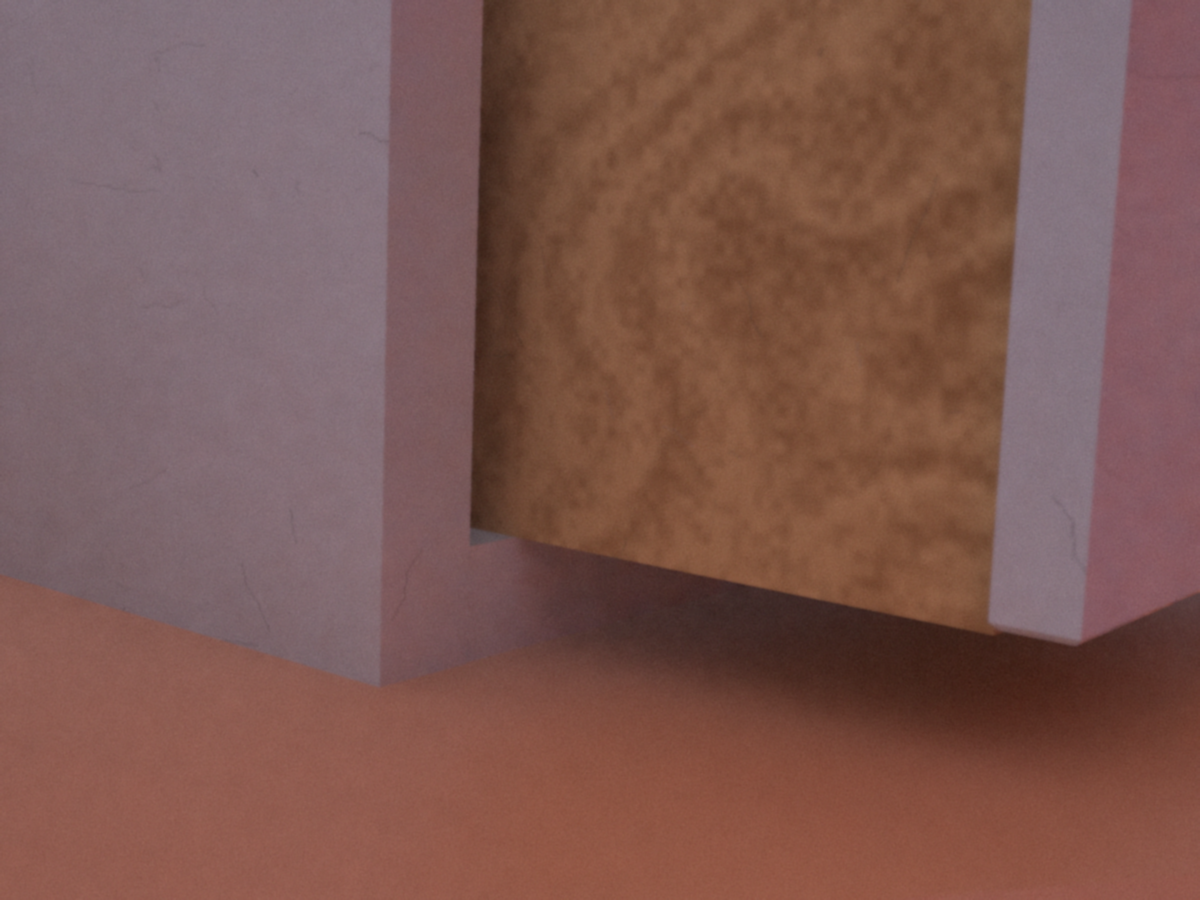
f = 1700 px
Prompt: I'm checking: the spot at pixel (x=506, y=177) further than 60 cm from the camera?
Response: No.

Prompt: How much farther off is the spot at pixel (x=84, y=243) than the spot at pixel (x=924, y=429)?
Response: About 6.1 cm.

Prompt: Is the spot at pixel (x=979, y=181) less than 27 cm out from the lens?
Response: Yes.

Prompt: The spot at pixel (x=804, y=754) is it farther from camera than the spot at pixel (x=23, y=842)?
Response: Yes.

